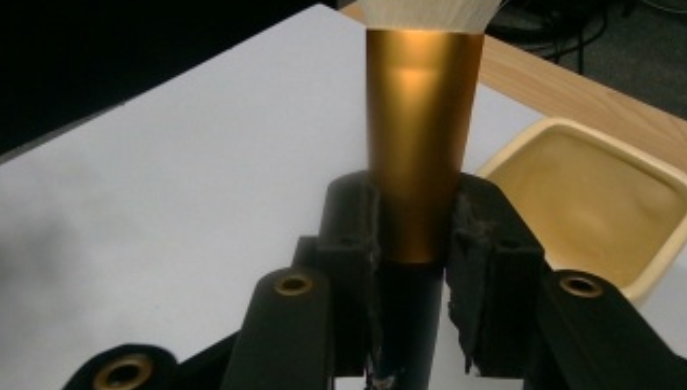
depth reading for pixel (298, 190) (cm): 36.3
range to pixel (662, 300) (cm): 27.4
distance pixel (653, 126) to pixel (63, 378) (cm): 48.2
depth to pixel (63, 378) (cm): 28.5
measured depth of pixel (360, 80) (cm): 44.6
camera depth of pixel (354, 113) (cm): 41.6
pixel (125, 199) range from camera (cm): 37.7
